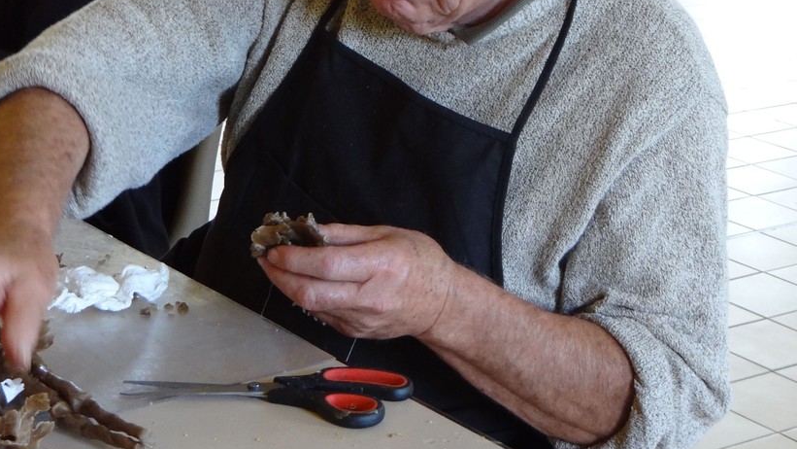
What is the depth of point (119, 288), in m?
1.489
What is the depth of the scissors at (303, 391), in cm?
128.7
